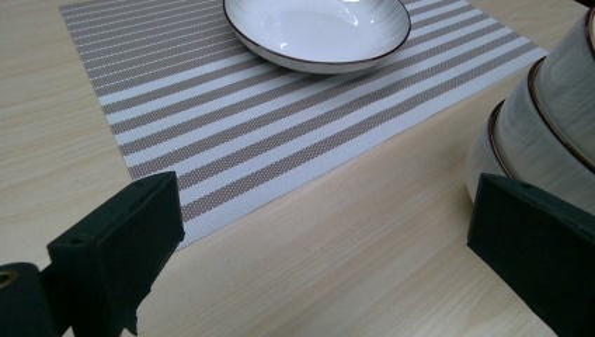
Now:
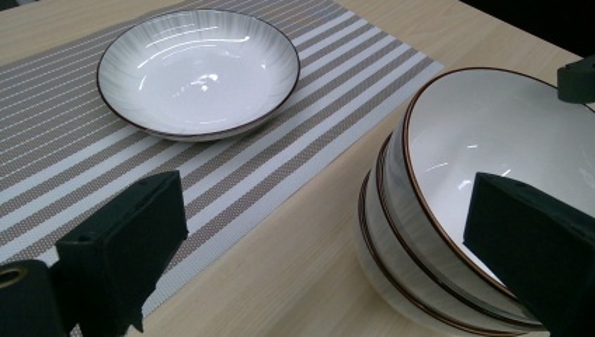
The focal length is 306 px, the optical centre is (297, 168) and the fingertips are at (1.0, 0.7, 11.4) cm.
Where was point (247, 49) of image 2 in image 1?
[353, 8]
